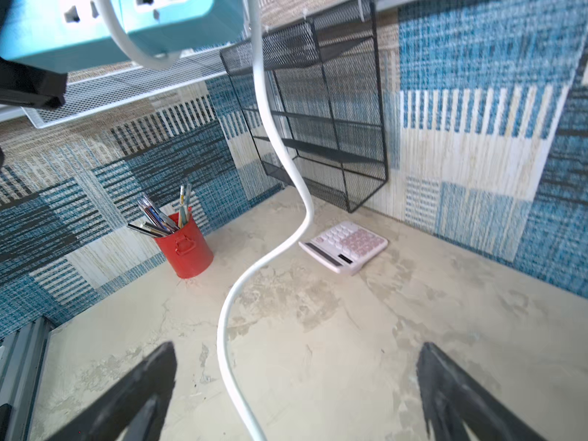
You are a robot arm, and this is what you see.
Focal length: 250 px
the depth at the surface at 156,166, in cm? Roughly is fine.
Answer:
Somewhere near 64 cm.
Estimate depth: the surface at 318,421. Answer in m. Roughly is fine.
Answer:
0.30 m from the camera.
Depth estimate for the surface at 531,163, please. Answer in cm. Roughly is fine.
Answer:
About 33 cm.
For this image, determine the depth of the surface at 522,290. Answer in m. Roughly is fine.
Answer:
I'd say 0.36 m.
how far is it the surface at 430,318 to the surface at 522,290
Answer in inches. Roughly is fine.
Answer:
It comes to 6 in.
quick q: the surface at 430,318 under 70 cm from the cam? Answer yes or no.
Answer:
yes
